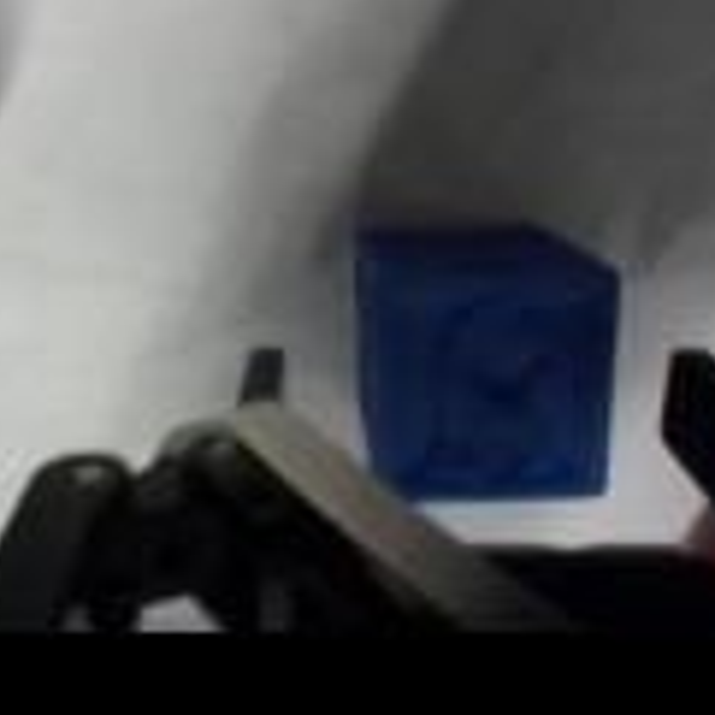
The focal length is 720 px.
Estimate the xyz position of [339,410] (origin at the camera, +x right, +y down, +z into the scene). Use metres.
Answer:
(-0.005, 0.016, 0.217)

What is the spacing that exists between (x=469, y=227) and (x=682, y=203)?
0.06m

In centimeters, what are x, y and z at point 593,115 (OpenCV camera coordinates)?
(6.6, -6.7, 19.4)

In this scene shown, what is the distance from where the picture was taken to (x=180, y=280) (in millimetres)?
202

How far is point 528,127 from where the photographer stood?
19.4cm

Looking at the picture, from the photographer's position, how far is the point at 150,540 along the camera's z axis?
0.333 ft

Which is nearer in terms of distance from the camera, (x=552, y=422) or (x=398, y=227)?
(x=552, y=422)

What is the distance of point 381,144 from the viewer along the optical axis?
0.19 m

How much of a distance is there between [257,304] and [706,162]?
0.13 metres

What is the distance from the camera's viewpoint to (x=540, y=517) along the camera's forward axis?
0.23 meters

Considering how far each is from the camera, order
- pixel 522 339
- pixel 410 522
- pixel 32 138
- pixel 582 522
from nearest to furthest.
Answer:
pixel 410 522, pixel 522 339, pixel 32 138, pixel 582 522

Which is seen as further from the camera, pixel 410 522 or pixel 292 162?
pixel 292 162

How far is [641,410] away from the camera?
22.3 cm

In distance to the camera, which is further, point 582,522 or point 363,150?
point 582,522

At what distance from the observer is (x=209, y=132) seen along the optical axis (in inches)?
7.45

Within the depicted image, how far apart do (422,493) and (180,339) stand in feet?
0.27

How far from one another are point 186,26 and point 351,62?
0.04 m

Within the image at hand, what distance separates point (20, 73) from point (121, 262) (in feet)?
0.19

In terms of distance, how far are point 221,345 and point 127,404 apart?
3.4cm

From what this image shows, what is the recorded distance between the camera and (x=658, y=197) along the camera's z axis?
0.665 ft

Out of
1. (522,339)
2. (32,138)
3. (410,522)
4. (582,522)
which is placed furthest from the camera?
(582,522)

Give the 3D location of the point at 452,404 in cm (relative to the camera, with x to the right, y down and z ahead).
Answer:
(2.1, 1.0, 16.6)

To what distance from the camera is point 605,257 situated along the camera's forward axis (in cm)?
20.7
